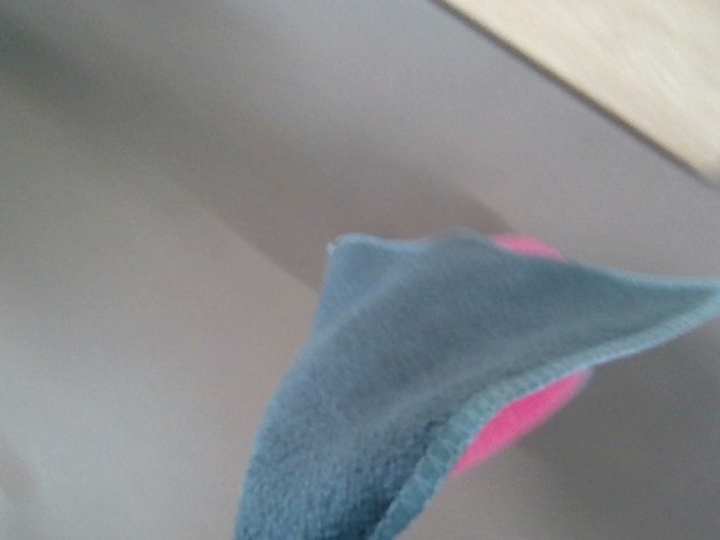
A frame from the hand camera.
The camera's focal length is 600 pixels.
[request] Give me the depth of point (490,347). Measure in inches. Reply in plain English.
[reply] Close to 6.2 inches.
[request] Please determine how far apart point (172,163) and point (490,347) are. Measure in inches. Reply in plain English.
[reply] That's roughly 11.1 inches.
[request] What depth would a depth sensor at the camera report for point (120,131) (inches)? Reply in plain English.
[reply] It's roughly 15.1 inches from the lens.
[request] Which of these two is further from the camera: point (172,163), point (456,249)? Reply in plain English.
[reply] It's point (172,163).
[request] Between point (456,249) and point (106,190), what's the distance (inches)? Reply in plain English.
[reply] Estimated: 11.3 inches.
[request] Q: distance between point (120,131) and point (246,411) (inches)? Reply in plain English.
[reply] Around 8.1 inches, point to point.
